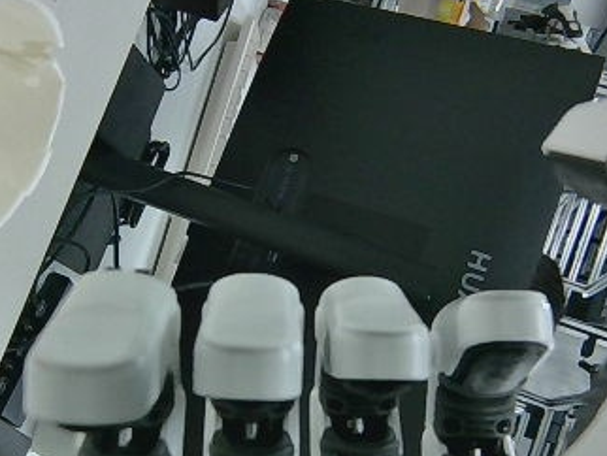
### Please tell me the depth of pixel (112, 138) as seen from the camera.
roughly 73.8 cm

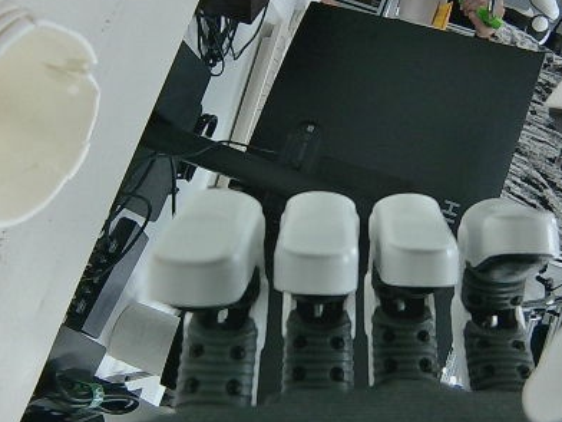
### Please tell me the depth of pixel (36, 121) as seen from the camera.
roughly 28.5 cm

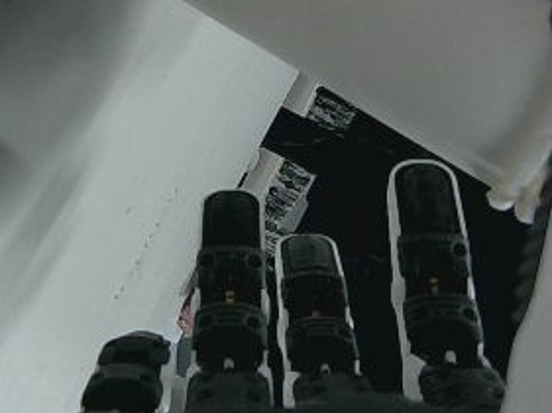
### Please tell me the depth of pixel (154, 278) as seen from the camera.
roughly 43.1 cm

